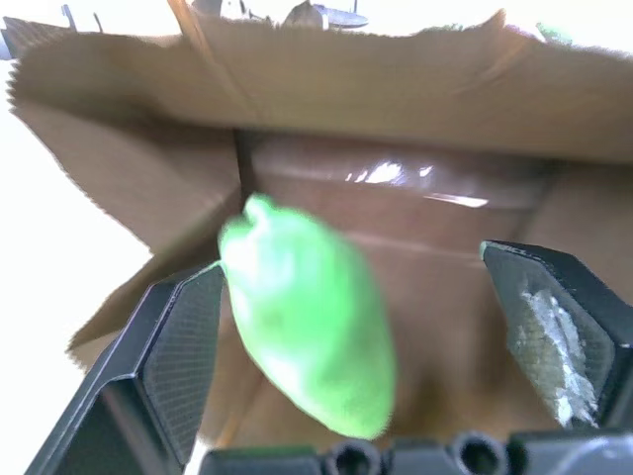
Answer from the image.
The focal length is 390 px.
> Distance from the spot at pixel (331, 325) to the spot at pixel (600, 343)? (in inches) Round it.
Approx. 2 inches
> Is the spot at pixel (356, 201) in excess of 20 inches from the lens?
No
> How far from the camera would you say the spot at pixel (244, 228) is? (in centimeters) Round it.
Approx. 10 centimeters
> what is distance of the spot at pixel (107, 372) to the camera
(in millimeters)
Approx. 61 millimeters
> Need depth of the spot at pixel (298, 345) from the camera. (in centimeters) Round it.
Approx. 10 centimeters
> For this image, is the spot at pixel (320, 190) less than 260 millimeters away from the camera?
Yes
